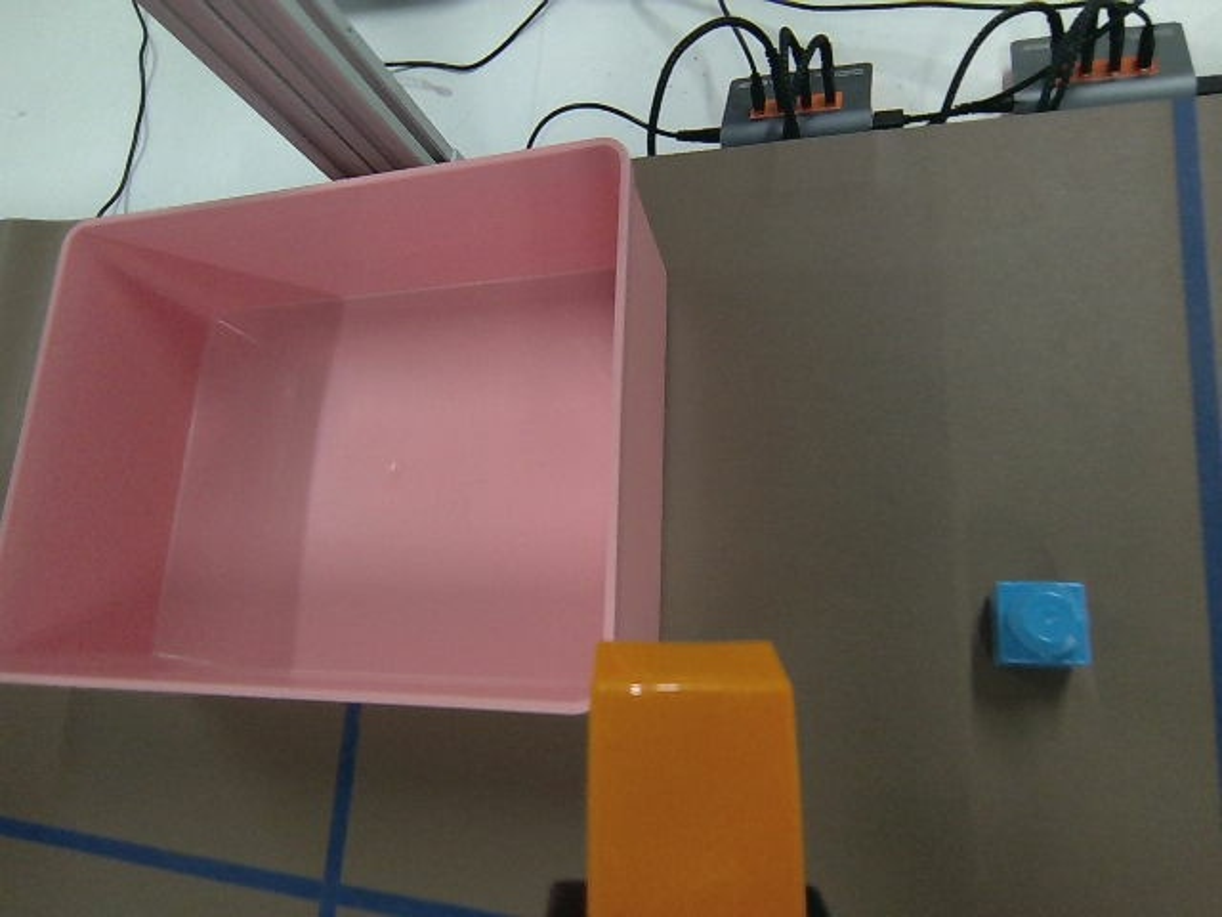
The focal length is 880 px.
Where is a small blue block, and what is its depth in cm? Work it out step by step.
Location: (1041, 619)
Edges: (993, 624), (1089, 624)
Apparent size = 1089 - 993 = 96 px
Real size: about 3.5 cm
Distance = focal length * real size / apparent size = 880 * 3.5 / 96 = 32.1 cm
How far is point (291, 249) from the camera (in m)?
0.483
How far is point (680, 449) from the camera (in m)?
0.443
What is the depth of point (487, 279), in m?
0.501
